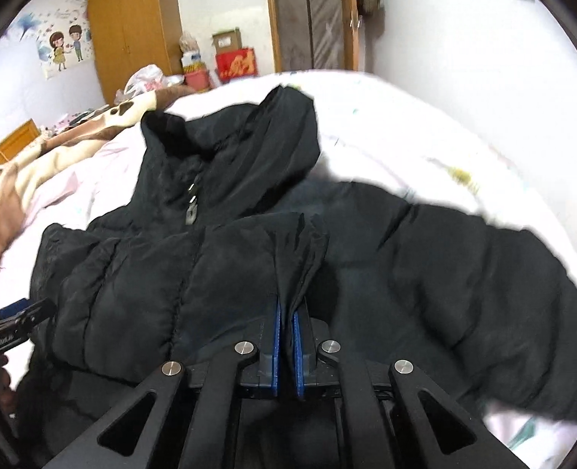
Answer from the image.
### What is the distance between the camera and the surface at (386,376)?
6.4 cm

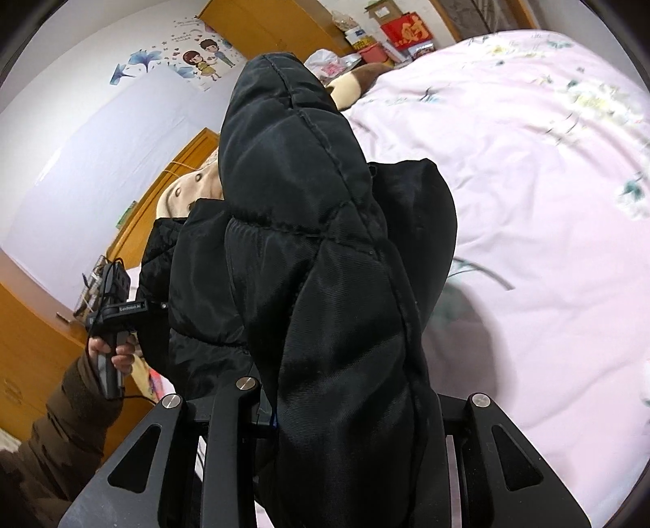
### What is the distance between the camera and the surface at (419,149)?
35.7 cm

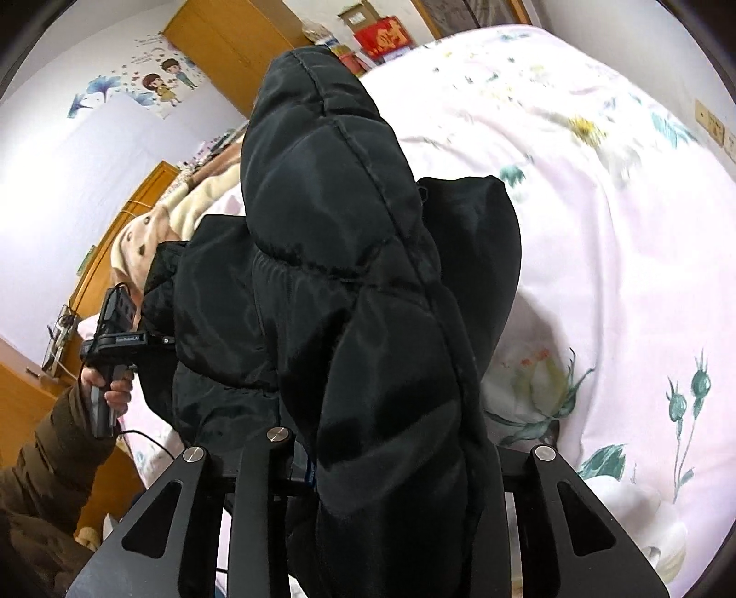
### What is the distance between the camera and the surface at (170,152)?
142.2 cm

